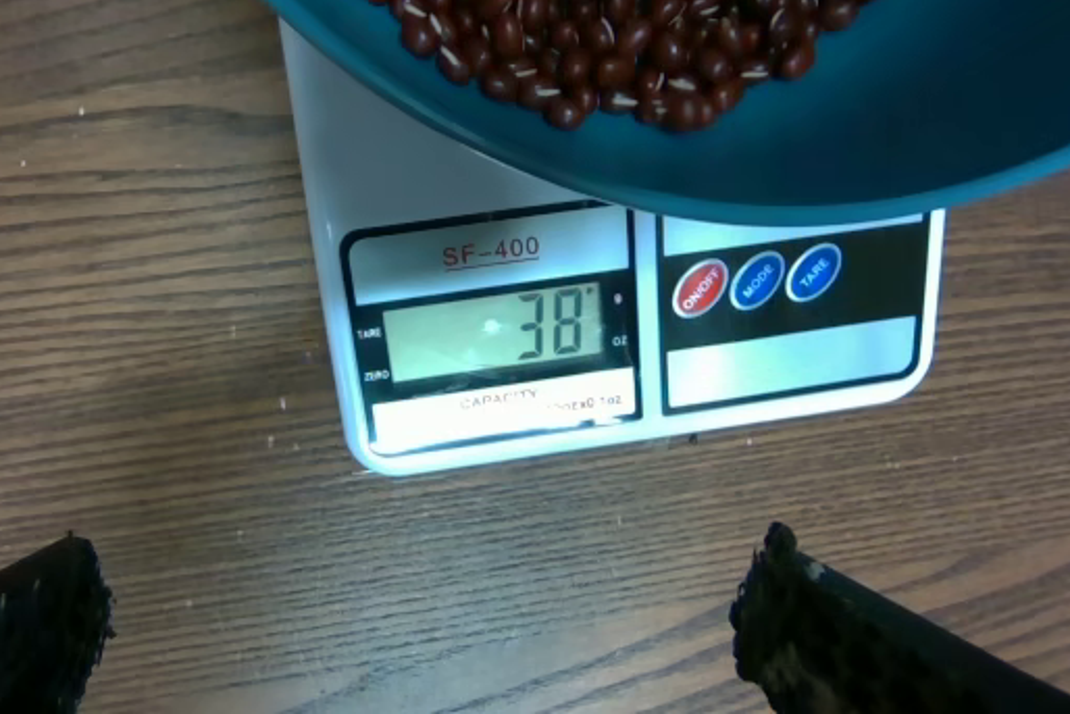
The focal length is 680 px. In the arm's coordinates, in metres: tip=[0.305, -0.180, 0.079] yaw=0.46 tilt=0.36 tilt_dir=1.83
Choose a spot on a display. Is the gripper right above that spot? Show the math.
Display: at (529, 327)
Going straight down, the gripper lands at: (410, 447)
Gap right in the picture: about 0.028 m
Gap up in the picture: about 0.030 m
Picture right, in the arm's axes = (cos(yaw), sin(yaw)) = (cos(0.46), sin(0.46)) = (0.896, 0.444)
Picture up, in the arm's axes = (-sin(yaw), cos(yaw)) = (-0.444, 0.896)
Move = gap right * picture right + gap up * picture up = 0.028 * (0.896, 0.444) + 0.030 * (-0.444, 0.896) = (0.012, 0.039) m
New position = tip + move = (0.305, -0.180) + (0.012, 0.039) = (0.317, -0.141) m
Length of the move = sqrt(0.012^2 + 0.039^2) = 0.041 m
Lined up (within 0.02 m)? 0.041 >= 0.02, so no
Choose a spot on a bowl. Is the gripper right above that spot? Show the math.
Bowl: at (941, 109)
Going straight down, the gripper lands at: (410, 447)
Gap right in the picture: about 0.079 m
Gap up in the picture: about 0.069 m
Picture right, in the arm's axes = (cos(yaw), sin(yaw)) = (cos(0.46), sin(0.46)) = (0.896, 0.444)
Picture up, in the arm's axes = (-sin(yaw), cos(yaw)) = (-0.444, 0.896)
Move = gap right * picture right + gap up * picture up = 0.079 * (0.896, 0.444) + 0.069 * (-0.444, 0.896) = (0.040, 0.097) m
New position = tip + move = (0.305, -0.180) + (0.040, 0.097) = (0.345, -0.083) m
Length of the move = sqrt(0.040^2 + 0.097^2) = 0.105 m
Lined up (within 0.02 m)? 0.105 >= 0.02, so no
